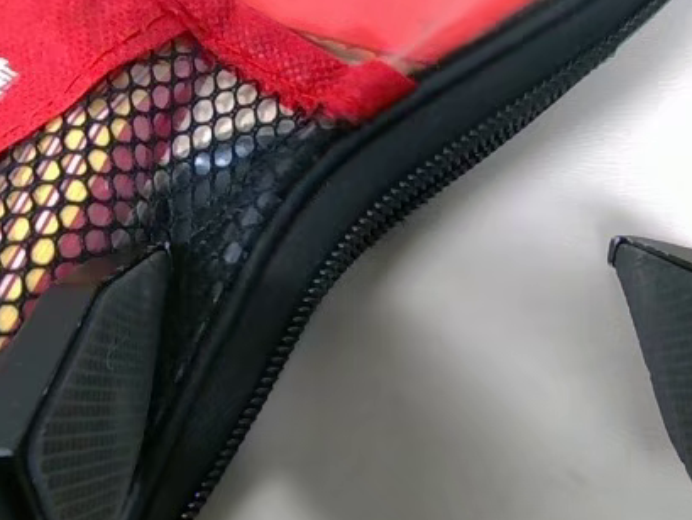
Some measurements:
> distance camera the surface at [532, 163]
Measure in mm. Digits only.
114
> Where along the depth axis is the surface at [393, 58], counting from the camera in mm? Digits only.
97
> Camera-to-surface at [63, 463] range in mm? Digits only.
65
